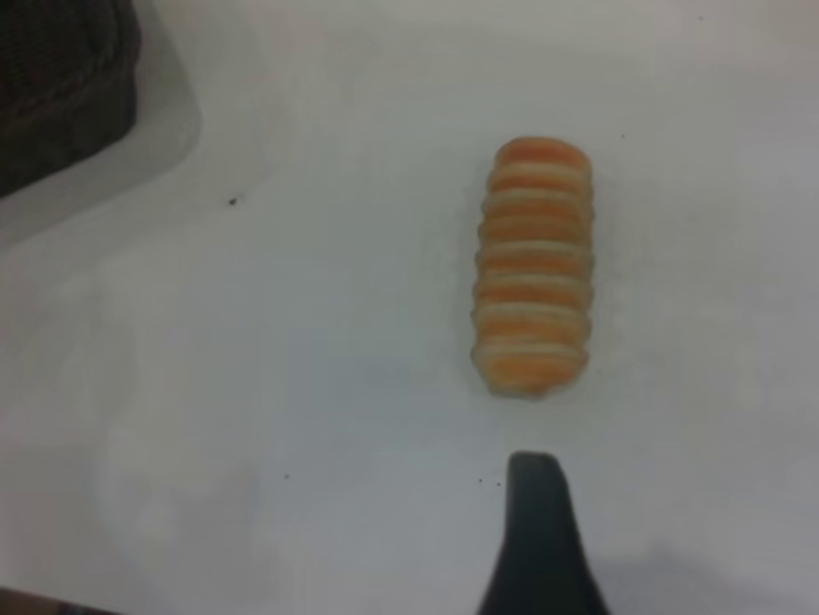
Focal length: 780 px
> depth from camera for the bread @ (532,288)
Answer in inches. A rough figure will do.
approximately 16 in
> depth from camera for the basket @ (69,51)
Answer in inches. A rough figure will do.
approximately 18 in
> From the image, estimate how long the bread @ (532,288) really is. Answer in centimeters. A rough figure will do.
approximately 14 cm
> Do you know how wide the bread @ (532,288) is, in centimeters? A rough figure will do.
approximately 6 cm
